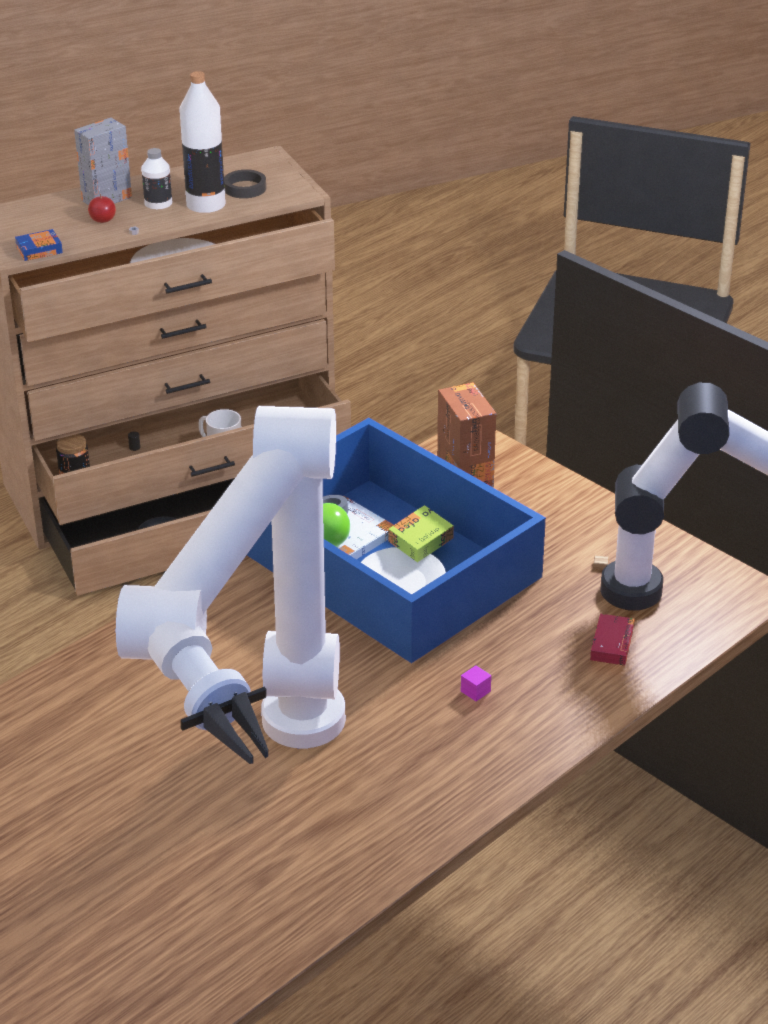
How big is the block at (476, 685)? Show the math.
Physical size ≈ 5.1 cm
Opposite edges: (476, 666), (476, 700)
Apparent size = 700 - 666 = 34 px
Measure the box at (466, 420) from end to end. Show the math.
Physical size ≈ 14.8 cm
Opposite edges: (465, 471), (467, 384)
Apparent size = √((467 - 465)² + (471 - 384)²) = 87 px
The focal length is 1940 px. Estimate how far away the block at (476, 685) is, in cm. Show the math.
Depth = focal length · physical size / apparent size = 1940 · 5.1 / 34 = 291.0 cm
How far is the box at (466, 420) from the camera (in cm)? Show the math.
Depth = focal length · physical size / apparent size = 1940 · 14.8 / 87 = 330.0 cm
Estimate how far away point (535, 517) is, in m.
3.05
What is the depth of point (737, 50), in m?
6.30
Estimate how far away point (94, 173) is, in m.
4.29
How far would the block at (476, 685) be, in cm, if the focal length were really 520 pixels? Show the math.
Depth = focal length · physical size / apparent size = 520 · 5.1 / 34 = 78.0 cm
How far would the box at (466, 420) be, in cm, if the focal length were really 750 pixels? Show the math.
Depth = focal length · physical size / apparent size = 750 · 14.8 / 87 = 127.6 cm
